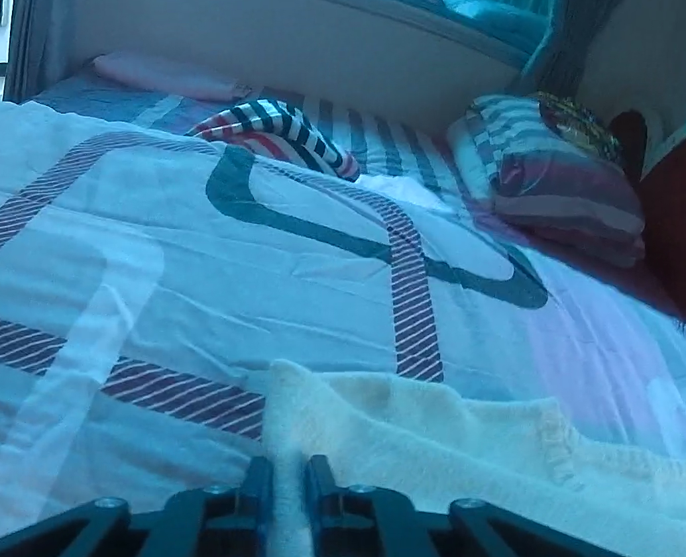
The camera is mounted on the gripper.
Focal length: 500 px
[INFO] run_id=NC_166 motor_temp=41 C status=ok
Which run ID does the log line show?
NC_166
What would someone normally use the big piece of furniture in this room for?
Sleeping or resting
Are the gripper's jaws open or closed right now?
Slightly open
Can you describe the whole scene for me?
A bed is covered with a light bedspread that has dark green and striped bands on it. A cream knitted item lies in front near the dark gripper, and folded or bundled striped fabrics sit toward the back. There is a window with a curtain beside it behind the bed, and the whole picture has a bluish tint.
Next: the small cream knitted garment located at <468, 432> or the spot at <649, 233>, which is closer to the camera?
the small cream knitted garment located at <468, 432>
